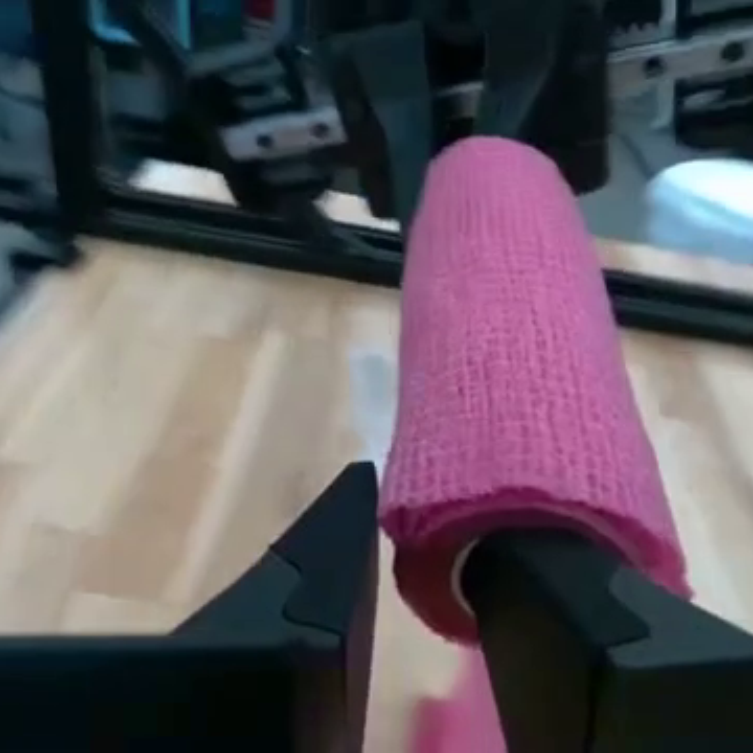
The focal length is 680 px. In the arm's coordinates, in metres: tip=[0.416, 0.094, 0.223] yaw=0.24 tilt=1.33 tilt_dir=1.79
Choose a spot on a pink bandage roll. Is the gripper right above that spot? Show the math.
Pink bandage roll: pixel (521, 452)
Going straight down, the gripper lands at: (426, 492)
Gap right in the image ≈ 0.009 m
Gap up in the image ≈ -0.015 m (measured parallel to the ground, though from here the point appears above the landing spot)
Image right, in the arm's axes = (cos(yaw), sin(yaw)) = (cos(0.24), sin(0.24)) = (0.971, 0.238)
Image up, in the arm's axes = (-sin(yaw), cos(yaw)) = (-0.238, 0.971)
Move = gap right · image right + gap up · image up = 0.009 · (0.971, 0.238) + (-0.015) · (-0.238, 0.971) = (0.012, -0.012) m
Goal = tip + move = (0.416, 0.094) + (0.012, -0.012) = (0.428, 0.082) m
Distance to move = √(0.012² + (-0.012)²) = 0.017 m
Lined up (within 0.02 m)? 0.017 < 0.02, so yes
